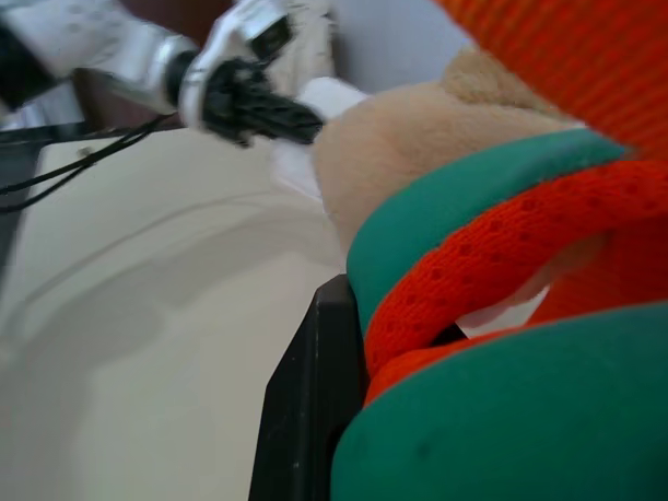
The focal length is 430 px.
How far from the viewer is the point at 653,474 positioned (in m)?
0.048

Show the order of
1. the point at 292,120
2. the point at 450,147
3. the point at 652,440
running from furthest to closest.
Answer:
the point at 292,120 > the point at 450,147 > the point at 652,440

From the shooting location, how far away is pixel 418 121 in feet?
0.345

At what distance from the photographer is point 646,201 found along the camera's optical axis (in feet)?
0.210

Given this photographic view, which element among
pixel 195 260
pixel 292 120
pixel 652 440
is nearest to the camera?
pixel 652 440

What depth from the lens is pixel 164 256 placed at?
43.3cm

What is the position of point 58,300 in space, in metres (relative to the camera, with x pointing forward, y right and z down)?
(0.391, -0.252, 0.046)

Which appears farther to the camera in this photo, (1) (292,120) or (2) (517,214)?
(1) (292,120)

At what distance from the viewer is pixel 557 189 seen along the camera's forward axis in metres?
0.064

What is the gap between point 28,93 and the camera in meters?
0.300

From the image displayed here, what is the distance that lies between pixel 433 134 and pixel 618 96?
0.048 meters

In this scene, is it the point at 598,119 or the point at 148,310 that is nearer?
the point at 598,119

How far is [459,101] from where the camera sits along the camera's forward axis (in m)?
0.107

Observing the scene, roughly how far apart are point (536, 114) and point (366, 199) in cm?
4.4

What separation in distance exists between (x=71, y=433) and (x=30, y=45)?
0.869ft

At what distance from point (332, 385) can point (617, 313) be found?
3.9 centimetres

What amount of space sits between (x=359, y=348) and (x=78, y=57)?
0.348 metres

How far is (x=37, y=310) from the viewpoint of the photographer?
0.383 meters

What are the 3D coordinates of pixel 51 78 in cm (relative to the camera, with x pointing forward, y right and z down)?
(30.5, -20.2, -12.4)

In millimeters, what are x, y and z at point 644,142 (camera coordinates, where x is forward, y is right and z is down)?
(61, 44, -15)

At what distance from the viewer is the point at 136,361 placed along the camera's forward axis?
33.6cm

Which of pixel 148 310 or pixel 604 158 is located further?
pixel 148 310

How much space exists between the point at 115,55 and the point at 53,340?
23.6cm
